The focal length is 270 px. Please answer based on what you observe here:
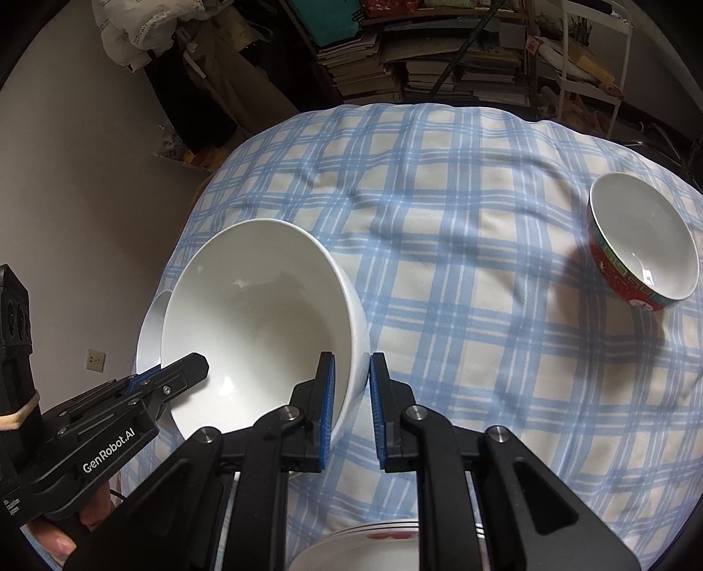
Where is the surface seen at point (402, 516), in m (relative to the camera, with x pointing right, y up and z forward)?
(0.036, -0.157, 0.138)

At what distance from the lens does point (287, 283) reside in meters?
0.164

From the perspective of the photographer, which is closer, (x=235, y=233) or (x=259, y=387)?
(x=235, y=233)

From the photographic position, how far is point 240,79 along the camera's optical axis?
633 millimetres

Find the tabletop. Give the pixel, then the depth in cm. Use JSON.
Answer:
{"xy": [461, 197], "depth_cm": 19.6}

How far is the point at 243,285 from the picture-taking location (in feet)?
0.550

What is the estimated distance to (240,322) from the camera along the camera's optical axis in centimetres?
17.5

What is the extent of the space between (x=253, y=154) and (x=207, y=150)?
2.119 feet

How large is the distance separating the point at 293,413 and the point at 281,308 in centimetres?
10.4

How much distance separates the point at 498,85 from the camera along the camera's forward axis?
57.9cm

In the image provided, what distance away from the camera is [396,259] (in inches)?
7.95

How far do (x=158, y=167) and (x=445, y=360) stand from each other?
45.96 inches

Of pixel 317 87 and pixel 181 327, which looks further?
pixel 317 87

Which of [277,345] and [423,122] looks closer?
[277,345]

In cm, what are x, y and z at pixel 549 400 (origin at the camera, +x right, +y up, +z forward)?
(12.8, -7.0, 13.0)

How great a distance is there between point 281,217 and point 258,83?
758 mm

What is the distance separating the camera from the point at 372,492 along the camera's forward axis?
150mm

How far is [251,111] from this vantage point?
29.88 inches
